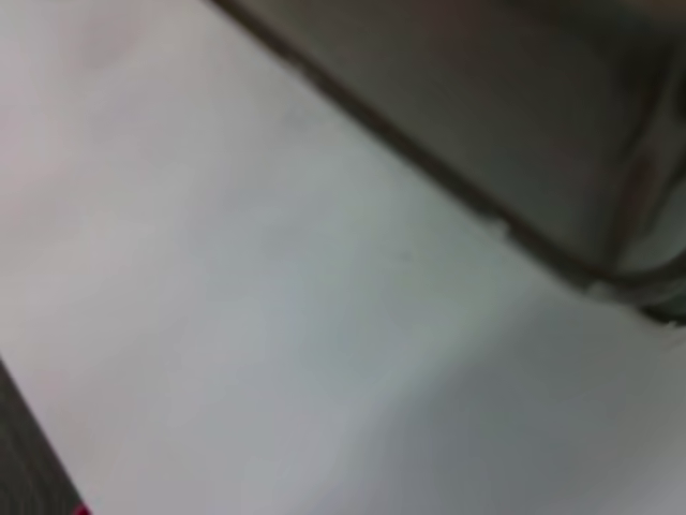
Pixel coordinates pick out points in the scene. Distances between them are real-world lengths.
- measured distance the spot at pixel (374, 341) to the spot at pixel (245, 370): 7.0 centimetres
- closest between the spot at pixel (245, 370) and the spot at pixel (609, 442): the spot at pixel (609, 442)
- closer to viewer the spot at pixel (451, 484) vs the spot at pixel (120, 413): the spot at pixel (451, 484)
- the spot at pixel (188, 436)–the spot at pixel (609, 442) distance: 20.4 centimetres
- the spot at pixel (88, 475) distance to camera: 35.1 centimetres
